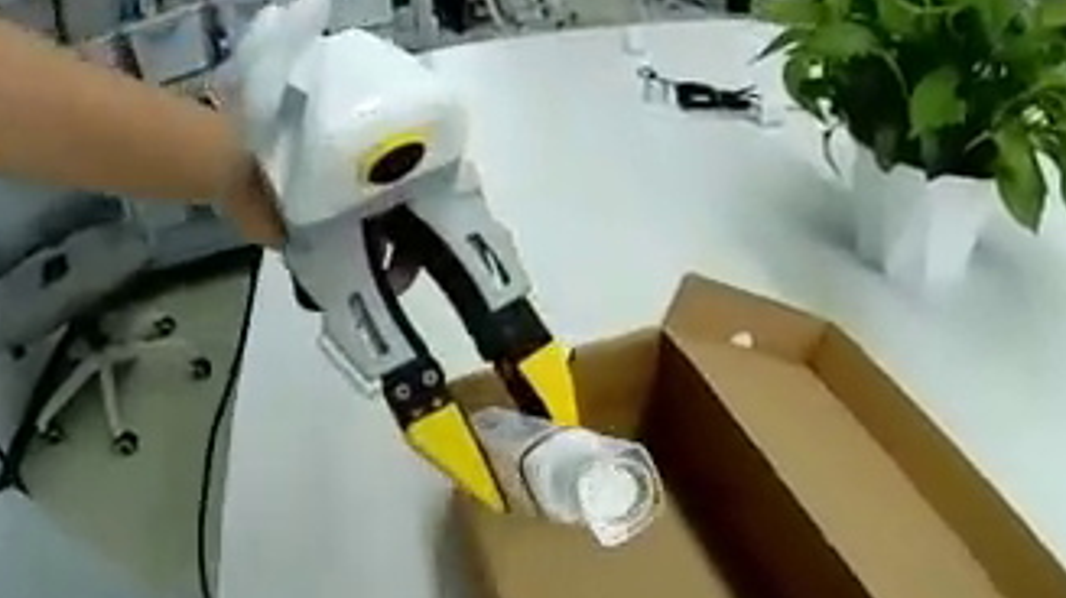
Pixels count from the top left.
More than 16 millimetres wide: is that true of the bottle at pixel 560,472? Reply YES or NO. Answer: YES
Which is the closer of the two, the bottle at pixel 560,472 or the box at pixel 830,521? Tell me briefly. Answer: That would be the bottle.
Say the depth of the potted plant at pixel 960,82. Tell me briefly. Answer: Looks like 496 millimetres.
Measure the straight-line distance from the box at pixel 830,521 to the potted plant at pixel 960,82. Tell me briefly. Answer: approx 407 millimetres
